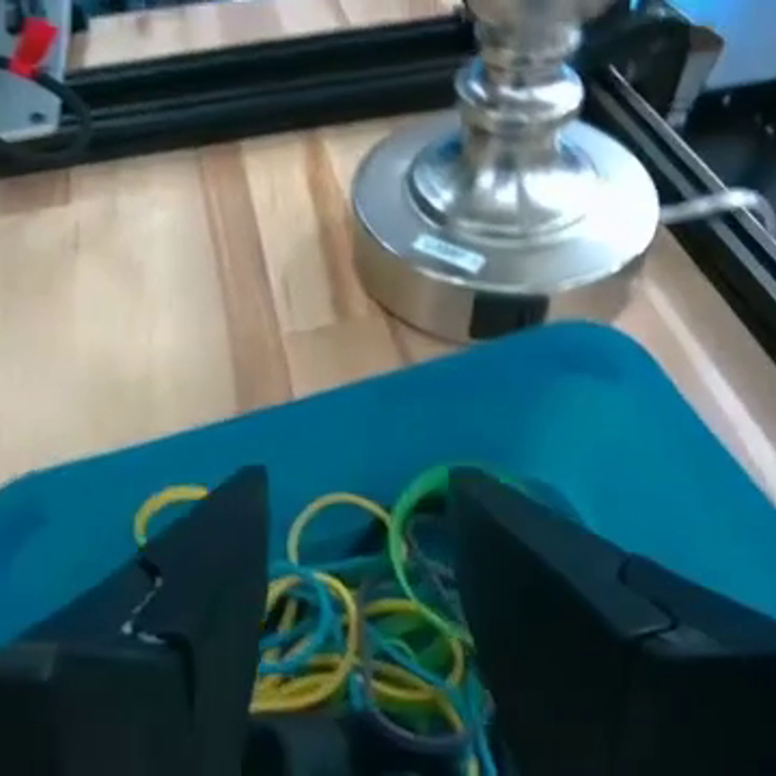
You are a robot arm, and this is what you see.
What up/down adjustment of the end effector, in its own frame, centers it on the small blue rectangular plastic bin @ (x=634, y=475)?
It's 0.039 m down in the gripper's frame.
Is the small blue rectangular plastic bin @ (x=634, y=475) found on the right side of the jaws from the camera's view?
Yes.
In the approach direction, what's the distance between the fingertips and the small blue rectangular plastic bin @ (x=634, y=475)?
Around 0.084 m forward.
